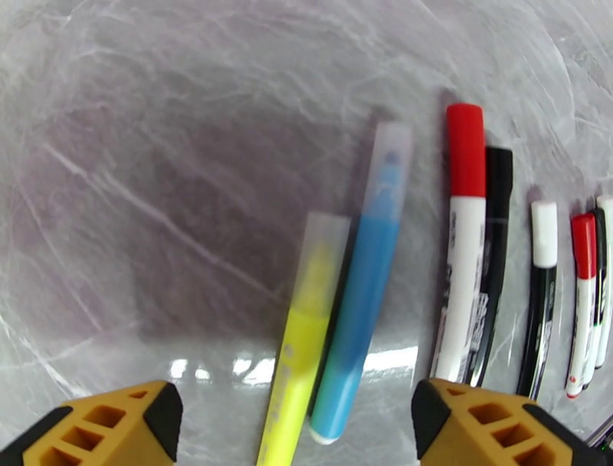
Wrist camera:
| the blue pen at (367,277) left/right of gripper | Right. |
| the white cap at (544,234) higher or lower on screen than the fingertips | Higher. |
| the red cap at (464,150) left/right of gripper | Right. |
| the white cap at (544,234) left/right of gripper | Right. |
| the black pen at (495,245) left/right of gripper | Right. |
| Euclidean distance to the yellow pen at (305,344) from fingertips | 2.5 centimeters. |
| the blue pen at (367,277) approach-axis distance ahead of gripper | 3.5 centimeters. |
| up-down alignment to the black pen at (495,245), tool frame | 3.0 centimeters up. |
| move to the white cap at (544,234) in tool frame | 11.9 centimeters to the right, 3.2 centimeters up and 5.1 centimeters forward. |
